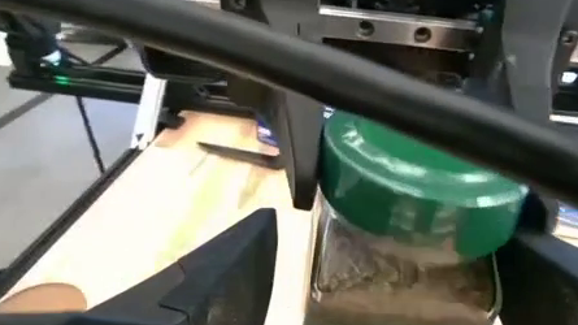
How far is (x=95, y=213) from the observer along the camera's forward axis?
470 millimetres

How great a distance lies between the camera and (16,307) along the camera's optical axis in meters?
0.246

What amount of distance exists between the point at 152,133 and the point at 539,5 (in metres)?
0.532

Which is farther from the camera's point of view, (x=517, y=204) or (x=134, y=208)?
(x=134, y=208)

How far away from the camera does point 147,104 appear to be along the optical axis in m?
0.576

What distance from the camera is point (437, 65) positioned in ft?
0.507

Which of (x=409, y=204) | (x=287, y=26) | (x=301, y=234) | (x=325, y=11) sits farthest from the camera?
(x=301, y=234)

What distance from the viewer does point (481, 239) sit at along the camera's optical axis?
0.247ft

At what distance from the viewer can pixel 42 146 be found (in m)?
1.963

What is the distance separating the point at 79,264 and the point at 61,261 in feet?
0.060

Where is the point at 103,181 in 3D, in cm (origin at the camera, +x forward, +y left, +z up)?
(51.4, 21.3, -2.1)

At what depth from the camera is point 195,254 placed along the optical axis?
81 mm

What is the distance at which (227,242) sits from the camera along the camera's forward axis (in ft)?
0.283

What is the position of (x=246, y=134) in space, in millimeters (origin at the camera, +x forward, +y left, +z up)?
(592, 57, 39)

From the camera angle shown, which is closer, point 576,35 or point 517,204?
point 517,204

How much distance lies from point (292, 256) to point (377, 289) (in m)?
0.339

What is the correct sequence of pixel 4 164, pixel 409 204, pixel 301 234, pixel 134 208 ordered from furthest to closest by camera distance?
1. pixel 4 164
2. pixel 134 208
3. pixel 301 234
4. pixel 409 204

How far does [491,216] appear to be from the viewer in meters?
0.073

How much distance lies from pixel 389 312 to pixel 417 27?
99 mm

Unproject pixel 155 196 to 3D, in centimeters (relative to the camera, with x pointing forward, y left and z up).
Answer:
(49.0, 14.7, -3.8)

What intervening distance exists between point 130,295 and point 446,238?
53 mm

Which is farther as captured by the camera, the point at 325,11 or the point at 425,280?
the point at 325,11

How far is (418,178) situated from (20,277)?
0.433 meters
